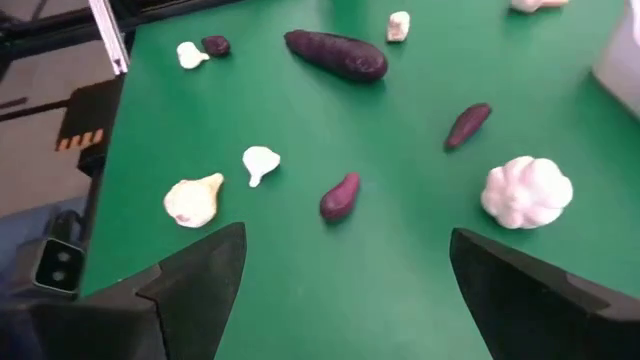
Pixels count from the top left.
Any idea how wide the garlic bulb @ x=192, y=195 is in centimetres? Leave out the unit. 4.4
